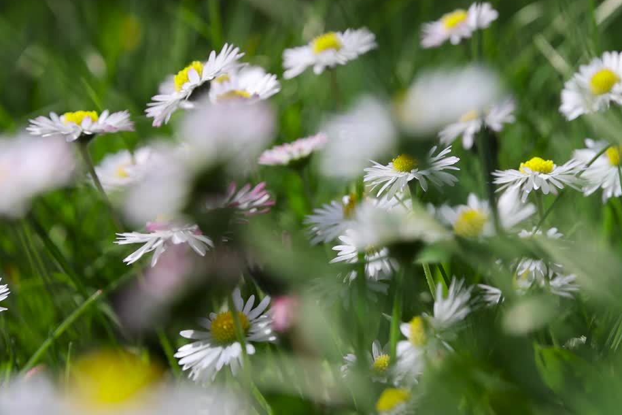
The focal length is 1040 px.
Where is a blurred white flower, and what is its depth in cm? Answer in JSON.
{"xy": [80, 124], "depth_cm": 19.6}
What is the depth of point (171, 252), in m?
0.17
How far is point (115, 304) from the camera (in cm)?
19.9
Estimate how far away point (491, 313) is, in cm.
16.4
